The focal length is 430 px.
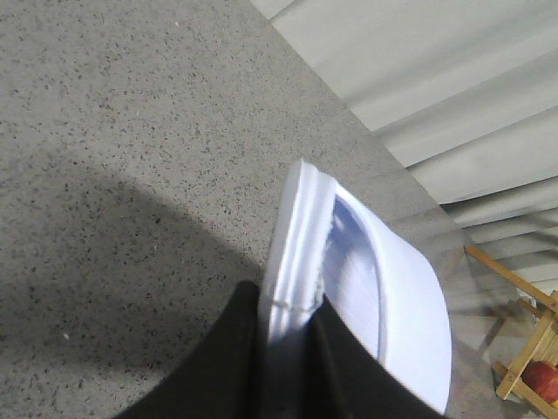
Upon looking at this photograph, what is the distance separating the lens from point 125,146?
0.933 feet

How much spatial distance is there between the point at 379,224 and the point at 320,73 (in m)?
0.48

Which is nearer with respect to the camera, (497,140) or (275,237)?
(275,237)

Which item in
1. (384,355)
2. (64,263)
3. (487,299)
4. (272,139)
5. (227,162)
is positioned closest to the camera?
(384,355)

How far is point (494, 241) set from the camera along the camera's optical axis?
1.03m

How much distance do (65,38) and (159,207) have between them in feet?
0.39

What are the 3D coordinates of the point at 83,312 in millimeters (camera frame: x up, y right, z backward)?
(-64, -104, -230)

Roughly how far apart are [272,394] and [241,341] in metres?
0.01

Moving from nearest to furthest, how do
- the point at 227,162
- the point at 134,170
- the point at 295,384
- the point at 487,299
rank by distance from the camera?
the point at 295,384
the point at 134,170
the point at 227,162
the point at 487,299

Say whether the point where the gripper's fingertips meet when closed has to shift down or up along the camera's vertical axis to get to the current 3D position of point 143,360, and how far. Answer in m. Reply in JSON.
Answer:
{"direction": "down", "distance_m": 0.064}

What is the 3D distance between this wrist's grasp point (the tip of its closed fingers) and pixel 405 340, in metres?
0.04

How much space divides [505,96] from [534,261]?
64.8cm

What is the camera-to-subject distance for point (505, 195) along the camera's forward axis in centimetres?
87.5

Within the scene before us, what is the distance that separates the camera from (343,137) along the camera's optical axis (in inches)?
22.88

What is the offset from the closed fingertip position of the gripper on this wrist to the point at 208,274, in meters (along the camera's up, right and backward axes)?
(-0.026, -0.051, -0.194)

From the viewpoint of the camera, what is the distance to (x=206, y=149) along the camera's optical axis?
34.8 cm

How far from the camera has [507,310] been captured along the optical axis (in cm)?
108.0

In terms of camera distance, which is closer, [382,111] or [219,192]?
[219,192]

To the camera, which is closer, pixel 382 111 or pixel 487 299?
pixel 382 111

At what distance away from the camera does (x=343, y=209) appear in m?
0.14

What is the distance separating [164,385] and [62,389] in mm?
180

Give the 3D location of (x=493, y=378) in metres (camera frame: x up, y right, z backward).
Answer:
(-0.349, 0.402, -0.814)

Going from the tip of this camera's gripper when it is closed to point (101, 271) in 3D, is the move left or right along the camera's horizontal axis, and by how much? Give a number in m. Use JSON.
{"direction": "left", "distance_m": 0.100}

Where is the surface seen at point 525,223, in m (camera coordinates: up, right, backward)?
(-0.068, 0.540, -0.954)

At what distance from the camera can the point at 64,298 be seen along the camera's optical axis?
0.737ft

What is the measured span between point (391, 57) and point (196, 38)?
0.987 ft

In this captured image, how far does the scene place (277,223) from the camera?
0.10 meters
